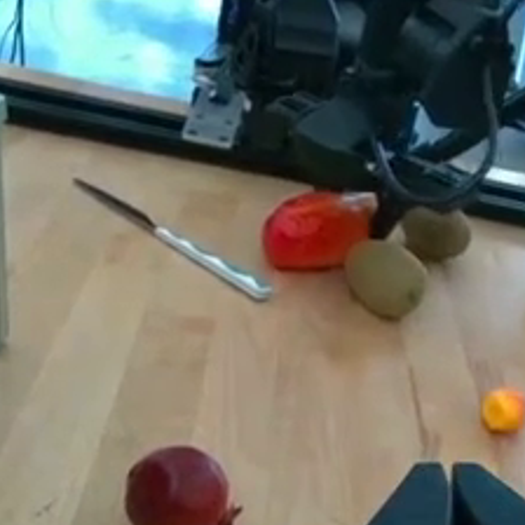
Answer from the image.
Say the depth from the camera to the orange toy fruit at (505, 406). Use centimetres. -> Depth: 50.3 centimetres.
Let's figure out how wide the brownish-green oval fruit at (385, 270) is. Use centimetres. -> 6.8 centimetres
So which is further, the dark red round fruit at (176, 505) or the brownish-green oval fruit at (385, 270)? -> It's the brownish-green oval fruit.
